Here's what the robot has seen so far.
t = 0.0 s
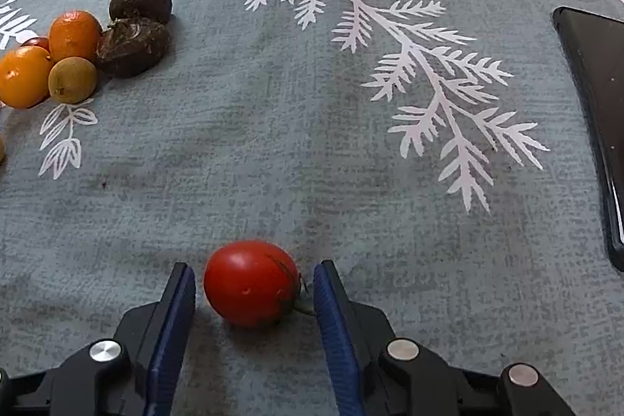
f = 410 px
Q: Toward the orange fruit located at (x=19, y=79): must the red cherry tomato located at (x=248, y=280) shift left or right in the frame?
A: left
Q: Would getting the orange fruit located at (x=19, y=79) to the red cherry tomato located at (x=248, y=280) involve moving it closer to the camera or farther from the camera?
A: closer
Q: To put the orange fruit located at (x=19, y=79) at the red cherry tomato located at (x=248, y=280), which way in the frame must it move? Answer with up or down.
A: down
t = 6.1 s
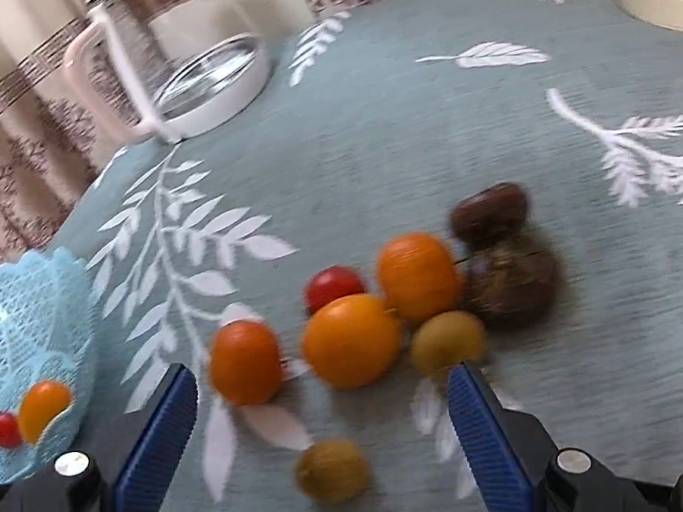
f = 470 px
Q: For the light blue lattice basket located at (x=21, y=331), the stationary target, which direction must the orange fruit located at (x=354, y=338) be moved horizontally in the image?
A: left
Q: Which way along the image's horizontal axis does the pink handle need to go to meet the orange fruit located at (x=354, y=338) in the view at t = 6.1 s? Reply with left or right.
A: right
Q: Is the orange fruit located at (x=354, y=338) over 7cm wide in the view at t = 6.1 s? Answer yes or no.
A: no
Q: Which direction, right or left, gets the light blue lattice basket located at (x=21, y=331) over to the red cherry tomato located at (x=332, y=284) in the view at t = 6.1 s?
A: right
